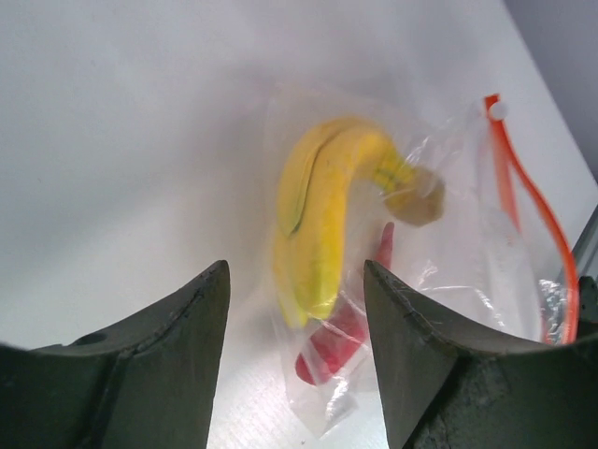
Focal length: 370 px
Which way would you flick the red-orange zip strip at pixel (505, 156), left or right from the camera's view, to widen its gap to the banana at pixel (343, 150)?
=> right
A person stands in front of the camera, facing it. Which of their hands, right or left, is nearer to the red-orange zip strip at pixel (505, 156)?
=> left
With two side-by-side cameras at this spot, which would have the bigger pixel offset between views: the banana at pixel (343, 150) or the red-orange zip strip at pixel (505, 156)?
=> the banana
